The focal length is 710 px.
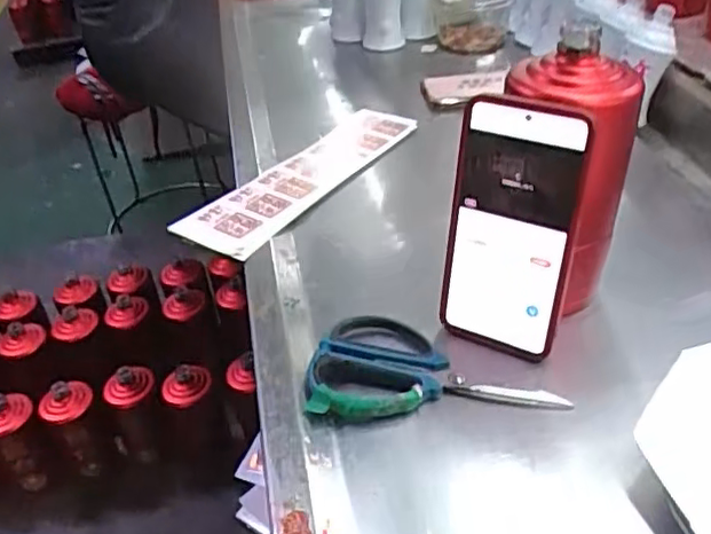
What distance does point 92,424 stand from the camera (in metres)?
1.114

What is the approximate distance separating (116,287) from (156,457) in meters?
0.335

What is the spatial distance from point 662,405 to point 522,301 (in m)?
0.110

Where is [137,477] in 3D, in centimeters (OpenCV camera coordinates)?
(-34.3, 33.1, 111.3)

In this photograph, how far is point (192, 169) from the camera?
6.562 feet

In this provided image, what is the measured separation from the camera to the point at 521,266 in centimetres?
45.9

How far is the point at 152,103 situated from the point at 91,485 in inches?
31.92

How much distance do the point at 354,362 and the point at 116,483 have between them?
77.9 centimetres

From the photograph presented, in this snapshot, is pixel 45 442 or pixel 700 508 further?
pixel 45 442

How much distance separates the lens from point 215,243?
0.595 meters

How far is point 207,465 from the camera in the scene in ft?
3.701

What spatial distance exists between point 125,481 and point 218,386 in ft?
0.661

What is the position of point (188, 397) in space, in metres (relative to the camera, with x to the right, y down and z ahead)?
(-0.250, 0.195, 1.058)

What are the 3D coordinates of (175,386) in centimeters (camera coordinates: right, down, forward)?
(-26.8, 17.9, 105.4)

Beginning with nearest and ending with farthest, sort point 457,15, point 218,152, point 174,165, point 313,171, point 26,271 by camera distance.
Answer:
point 313,171 → point 457,15 → point 26,271 → point 218,152 → point 174,165

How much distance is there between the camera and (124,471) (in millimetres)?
1115

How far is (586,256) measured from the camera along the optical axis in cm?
49.3

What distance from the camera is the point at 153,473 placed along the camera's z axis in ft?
3.678

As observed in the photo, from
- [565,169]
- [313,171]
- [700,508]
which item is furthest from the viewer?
[313,171]

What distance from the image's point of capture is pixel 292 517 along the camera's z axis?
0.387m

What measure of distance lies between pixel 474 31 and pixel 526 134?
2.234 feet

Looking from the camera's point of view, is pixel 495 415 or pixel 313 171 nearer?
pixel 495 415

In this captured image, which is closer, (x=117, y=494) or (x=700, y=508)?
(x=700, y=508)
